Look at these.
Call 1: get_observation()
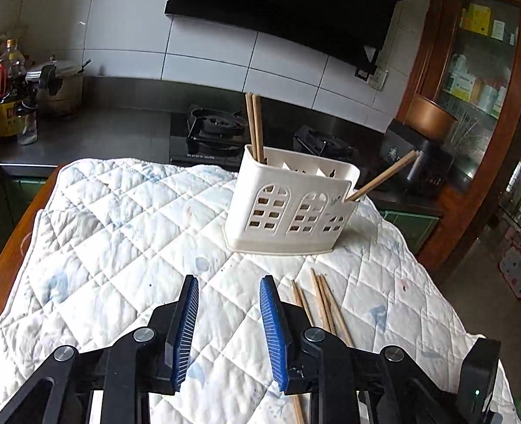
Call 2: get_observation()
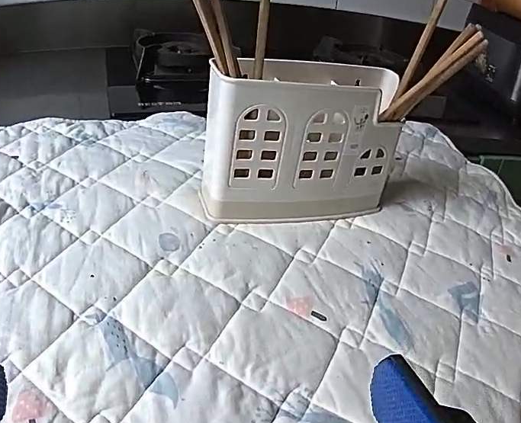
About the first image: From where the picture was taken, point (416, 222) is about 96.4 cm away.
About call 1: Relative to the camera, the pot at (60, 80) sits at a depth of 58.4 cm.
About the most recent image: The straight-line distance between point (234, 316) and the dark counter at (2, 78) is 74.8 cm.
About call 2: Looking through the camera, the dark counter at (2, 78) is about 80.2 cm away.
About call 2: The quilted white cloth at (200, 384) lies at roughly 29.1 cm from the camera.
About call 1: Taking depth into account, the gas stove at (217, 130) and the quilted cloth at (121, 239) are 52.0 cm apart.
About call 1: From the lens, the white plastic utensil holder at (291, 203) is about 36.3 cm away.
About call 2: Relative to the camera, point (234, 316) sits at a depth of 34.9 cm.
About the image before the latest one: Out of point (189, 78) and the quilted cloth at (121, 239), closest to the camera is the quilted cloth at (121, 239).
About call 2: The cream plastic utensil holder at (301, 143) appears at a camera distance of 42.3 cm.
